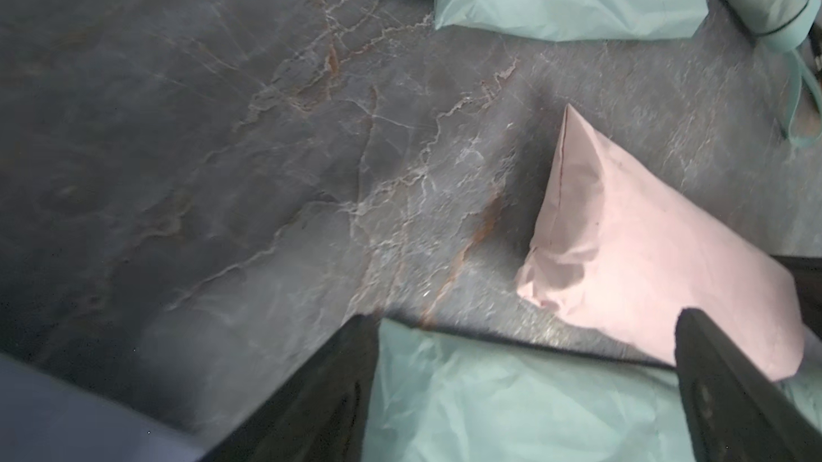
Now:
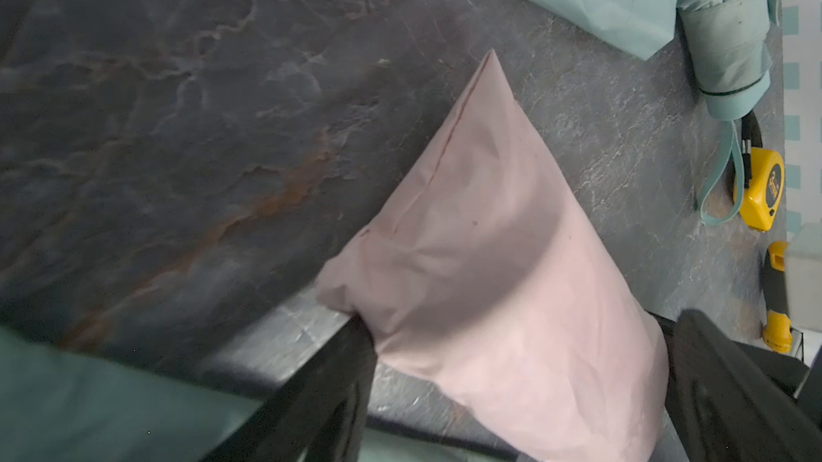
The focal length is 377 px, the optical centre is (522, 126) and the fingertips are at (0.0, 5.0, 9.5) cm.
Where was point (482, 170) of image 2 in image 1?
[590, 188]
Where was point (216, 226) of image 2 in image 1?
[459, 253]
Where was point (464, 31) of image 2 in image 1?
[549, 82]
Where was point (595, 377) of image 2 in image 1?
[717, 302]
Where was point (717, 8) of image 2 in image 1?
out of view
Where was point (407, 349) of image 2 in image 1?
[580, 311]
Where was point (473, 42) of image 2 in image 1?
[557, 86]
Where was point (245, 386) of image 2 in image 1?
[499, 339]
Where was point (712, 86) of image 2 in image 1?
[762, 28]
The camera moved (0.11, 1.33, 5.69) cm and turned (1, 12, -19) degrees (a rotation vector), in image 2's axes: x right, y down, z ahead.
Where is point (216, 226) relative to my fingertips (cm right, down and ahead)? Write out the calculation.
Match in image 1: (459, 253)
Lens distortion: small
Without the rotation = (459, 253) rotated by (-1, -12, 19) degrees = (331, 226)
Shift in x = 331 - 216 = 115 px
Pixels from centre = 331 - 522 = -191 px
Depth = (focal length * move right - pixels from centre * move ahead) / shift = (377 * 0.11 - (-191) * 5.69) / 115 = (41.47 - (-1086.79)) / 115 = 1128.26 / 115 = 9.8 cm
Right of the camera = (x - centre x) * depth / focal length = (216 - 522) * 9.8 / 377 = -8.0 cm
Down from the camera = (y - centre y) * depth / focal length = (226 - 126) * 9.8 / 377 = 2.6 cm
From the fingertips = (right, down, depth) - fingertips = (-8.0, 2.6, 9.8) - (0.0, 5.0, 9.5) = (-8.0, -2.4, 0.3) cm
Is that point where the fingertips would close? no
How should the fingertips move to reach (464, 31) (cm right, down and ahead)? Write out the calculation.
Match in image 1: (549, 82)
Lens distortion: small
Without the rotation = (549, 82) rotated by (-1, -12, 19) degrees = (483, 87)
Shift in y = 87 - 31 = 56 px
Pixels from centre = 87 - 126 = -39 px
Depth = (focal length * move down - pixels from centre * move ahead) / shift = (377 * 1.33 - (-39) * 5.69) / 56 = (501.41 - (-221.91)) / 56 = 723.32 / 56 = 12.9 cm
Right of the camera ~ -2.0 cm
Down from the camera ~ -3.1 cm
From the fingertips = (right, down, depth) - fingertips = (-2.0, -3.1, 12.9) - (0.0, 5.0, 9.5) = (-2.0, -8.1, 3.4) cm
Is that point where the fingertips would close? no
